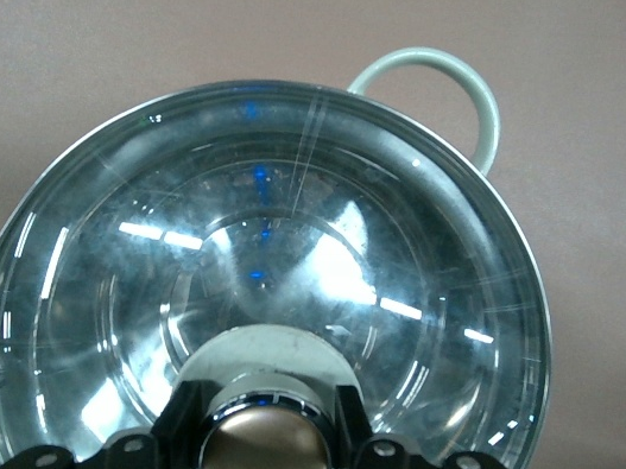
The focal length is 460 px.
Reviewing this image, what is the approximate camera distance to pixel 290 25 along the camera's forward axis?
304 mm

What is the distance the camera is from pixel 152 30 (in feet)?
0.972

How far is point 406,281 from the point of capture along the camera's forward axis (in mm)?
256

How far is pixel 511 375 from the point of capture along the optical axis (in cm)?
21.0

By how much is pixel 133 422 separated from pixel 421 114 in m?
0.261

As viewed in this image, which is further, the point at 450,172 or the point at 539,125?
the point at 539,125

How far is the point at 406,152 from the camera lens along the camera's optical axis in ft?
0.648

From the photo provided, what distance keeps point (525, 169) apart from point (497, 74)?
0.225 feet

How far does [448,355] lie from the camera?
0.231m

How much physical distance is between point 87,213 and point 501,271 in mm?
185

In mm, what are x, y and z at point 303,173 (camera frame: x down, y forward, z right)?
(-31, 238, -5)

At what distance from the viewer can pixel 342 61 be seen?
1.017 ft

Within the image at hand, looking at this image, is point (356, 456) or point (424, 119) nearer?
point (356, 456)

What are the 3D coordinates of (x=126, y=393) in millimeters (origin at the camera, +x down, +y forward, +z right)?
(87, 244, -102)

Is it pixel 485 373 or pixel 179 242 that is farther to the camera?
pixel 179 242

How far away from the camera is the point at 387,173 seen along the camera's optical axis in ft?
0.691

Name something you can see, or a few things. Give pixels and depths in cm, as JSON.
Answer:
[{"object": "lid", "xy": [270, 245], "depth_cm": 28.7}, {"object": "round knob", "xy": [266, 458], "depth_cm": 13.5}]

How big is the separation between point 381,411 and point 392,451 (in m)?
0.146
